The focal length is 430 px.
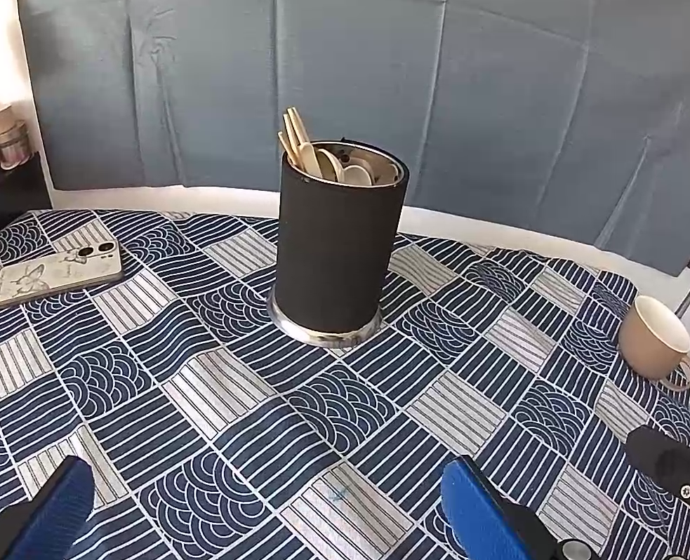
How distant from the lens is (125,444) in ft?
0.939

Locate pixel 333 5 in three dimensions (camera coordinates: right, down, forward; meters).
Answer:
(0.003, -0.341, 0.460)

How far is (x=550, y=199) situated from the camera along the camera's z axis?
62.1 centimetres

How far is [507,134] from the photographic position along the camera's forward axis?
0.561m

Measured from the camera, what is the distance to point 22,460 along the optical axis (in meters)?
0.249

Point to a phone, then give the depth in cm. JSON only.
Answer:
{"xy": [57, 278], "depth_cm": 41.0}

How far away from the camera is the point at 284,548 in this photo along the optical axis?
24.9 centimetres

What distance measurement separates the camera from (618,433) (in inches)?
14.77

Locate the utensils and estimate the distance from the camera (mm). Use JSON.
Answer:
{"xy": [323, 152], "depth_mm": 379}

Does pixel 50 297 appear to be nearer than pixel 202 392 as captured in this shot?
No

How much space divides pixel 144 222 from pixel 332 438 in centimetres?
38.8

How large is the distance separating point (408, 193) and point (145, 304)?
0.398 metres

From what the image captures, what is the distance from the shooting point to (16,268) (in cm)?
41.4

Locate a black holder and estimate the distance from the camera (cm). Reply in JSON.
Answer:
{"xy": [337, 247], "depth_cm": 35.0}

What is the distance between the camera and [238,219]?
559 mm

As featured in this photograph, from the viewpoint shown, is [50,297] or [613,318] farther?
[613,318]

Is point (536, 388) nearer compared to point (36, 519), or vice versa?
point (36, 519)

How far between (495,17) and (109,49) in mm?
512

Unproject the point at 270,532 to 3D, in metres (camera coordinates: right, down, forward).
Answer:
(-0.046, 0.172, 0.256)

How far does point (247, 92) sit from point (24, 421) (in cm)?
47.1
